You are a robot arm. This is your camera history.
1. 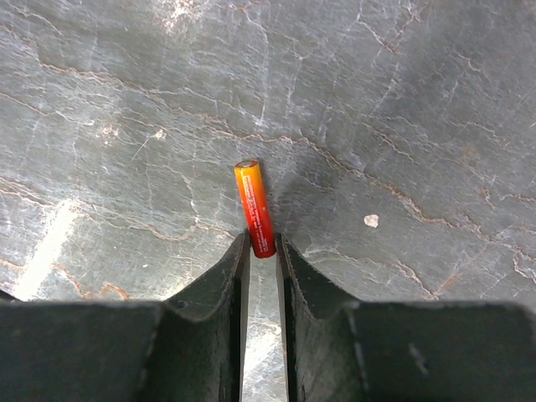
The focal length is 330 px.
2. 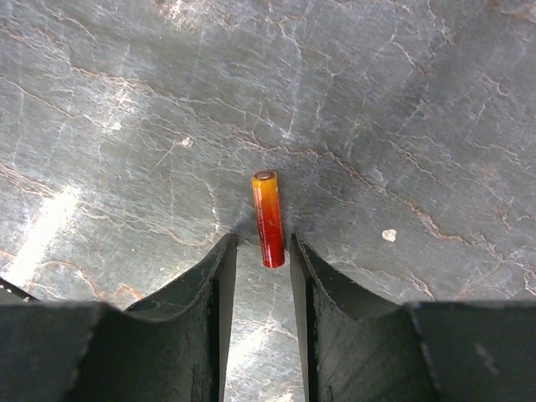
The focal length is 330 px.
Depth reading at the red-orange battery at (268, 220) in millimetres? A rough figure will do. ~140 mm
